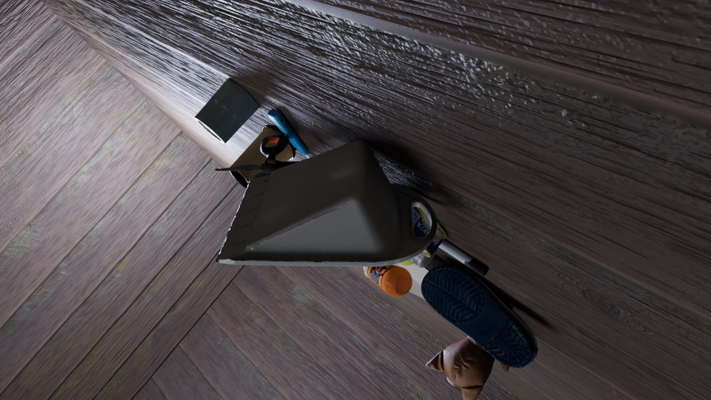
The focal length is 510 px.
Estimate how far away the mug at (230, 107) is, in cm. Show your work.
Edge pixels: (245, 90), (208, 132)
Real size across the line of sight: about 11.4 cm
Size in the image = sqrt((245 - 208)^2 + (132 - 90)^2) = 56 px
Depth = focal length * real size / size in the image = 510 * 11.4 / 56 = 103.8 cm
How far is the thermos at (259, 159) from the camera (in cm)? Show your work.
Edge pixels: (232, 175), (282, 133)
Real size across the line of sight: about 13.9 cm
Size in the image = sqrt((282 - 232)^2 + (175 - 133)^2) = 65 px
Depth = focal length * real size / size in the image = 510 * 13.9 / 65 = 109.1 cm
